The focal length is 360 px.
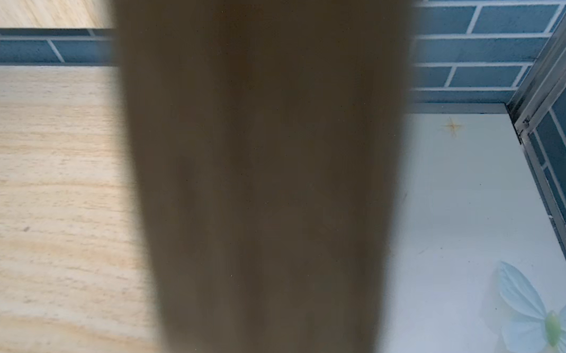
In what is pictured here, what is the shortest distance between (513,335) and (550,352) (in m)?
0.033

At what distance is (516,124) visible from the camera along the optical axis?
51.8 centimetres

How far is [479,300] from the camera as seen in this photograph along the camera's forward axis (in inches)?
14.76

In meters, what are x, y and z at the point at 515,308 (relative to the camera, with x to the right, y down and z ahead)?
(0.236, 0.124, 0.370)

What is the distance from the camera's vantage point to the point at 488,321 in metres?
0.365

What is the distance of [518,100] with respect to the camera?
0.509 meters

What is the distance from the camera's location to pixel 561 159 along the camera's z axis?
47.2cm

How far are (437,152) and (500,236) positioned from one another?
0.118 metres

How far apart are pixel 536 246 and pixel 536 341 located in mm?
97

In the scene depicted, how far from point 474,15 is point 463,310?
0.313 metres

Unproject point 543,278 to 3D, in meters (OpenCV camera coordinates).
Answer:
(0.276, 0.099, 0.385)

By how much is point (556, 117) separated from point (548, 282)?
0.725ft

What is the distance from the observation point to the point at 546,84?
1.527 ft

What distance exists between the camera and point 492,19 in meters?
0.422

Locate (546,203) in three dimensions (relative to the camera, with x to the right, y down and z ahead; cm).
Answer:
(35.2, 3.3, 48.2)

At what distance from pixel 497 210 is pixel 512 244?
1.58 inches

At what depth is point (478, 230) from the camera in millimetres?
413

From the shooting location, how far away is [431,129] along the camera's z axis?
487 millimetres
